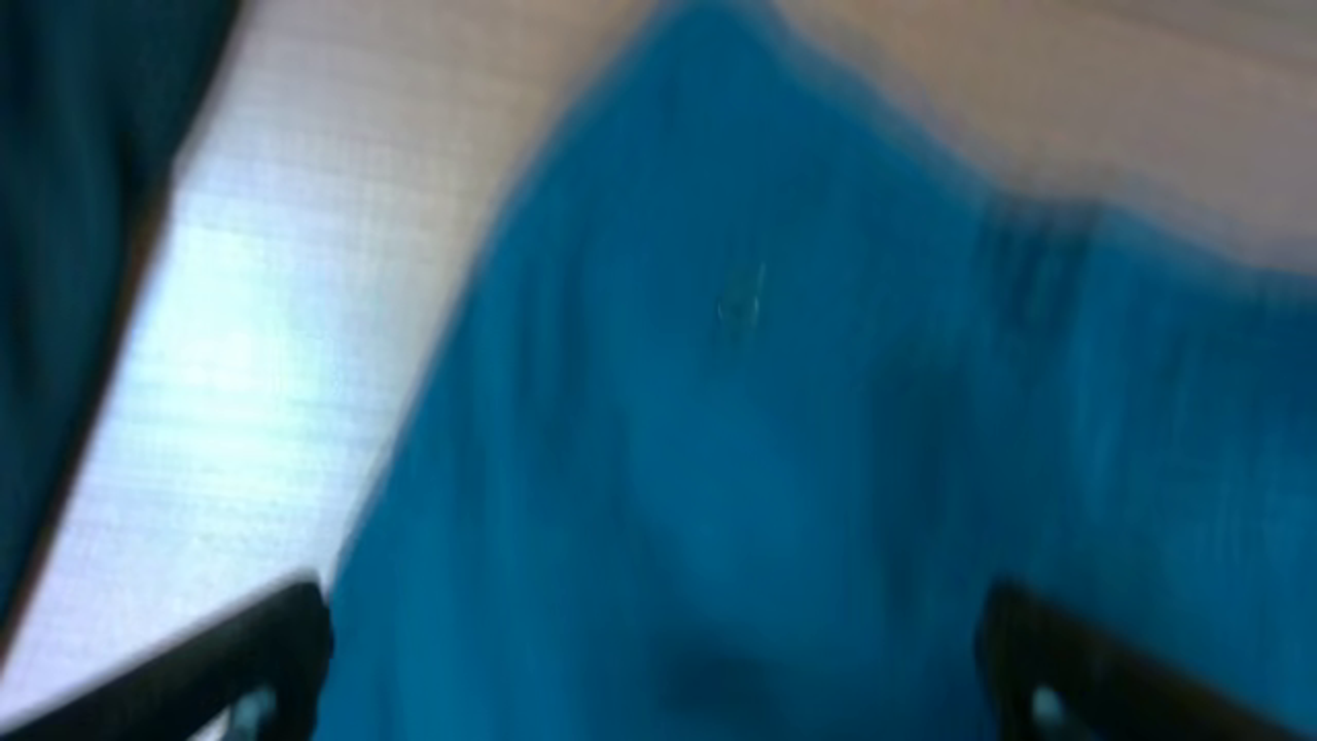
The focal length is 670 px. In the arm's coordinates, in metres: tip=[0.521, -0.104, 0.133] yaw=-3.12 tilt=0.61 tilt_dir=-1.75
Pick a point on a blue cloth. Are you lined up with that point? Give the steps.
Blue cloth: pixel (838, 383)
Spot straight below the gripper: (600, 525)
Offset right in the picture ≈ 0.089 m
Offset up in the picture ≈ 0.052 m
Picture right, in the arm's axes = (cos(yaw), sin(yaw)) = (cos(-3.12), sin(-3.12)) = (-1.000, -0.022)
Picture up, in the arm's axes = (-sin(yaw), cos(yaw)) = (0.022, -1.000)
Move = offset right * picture right + offset up * picture up = 0.089 * (-1.000, -0.022) + 0.052 * (0.022, -1.000) = (-0.088, -0.054) m
Target = tip + move = (0.521, -0.104) + (-0.088, -0.054) = (0.433, -0.158) m
Distance to move = sqrt((-0.088)^2 + (-0.054)^2) = 0.103 m
Lined up (within 0.02 m)? 0.103 >= 0.02, so no
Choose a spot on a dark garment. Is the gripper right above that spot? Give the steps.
Dark garment: pixel (108, 62)
Spot straight below the gripper: (600, 525)
Offset right in the picture ≈ -0.168 m
Offset up in the picture ≈ 0.153 m
Picture right, in the arm's axes = (cos(yaw), sin(yaw)) = (cos(-3.12), sin(-3.12)) = (-1.000, -0.022)
Picture up, in the arm's axes = (-sin(yaw), cos(yaw)) = (0.022, -1.000)
Move = offset right * picture right + offset up * picture up = -0.168 * (-1.000, -0.022) + 0.153 * (0.022, -1.000) = (0.171, -0.149) m
Target = tip + move = (0.521, -0.104) + (0.171, -0.149) = (0.692, -0.253) m
Distance to move = sqrt(0.171^2 + (-0.149)^2) = 0.227 m
Lined up (within 0.02 m)? 0.227 >= 0.02, so no
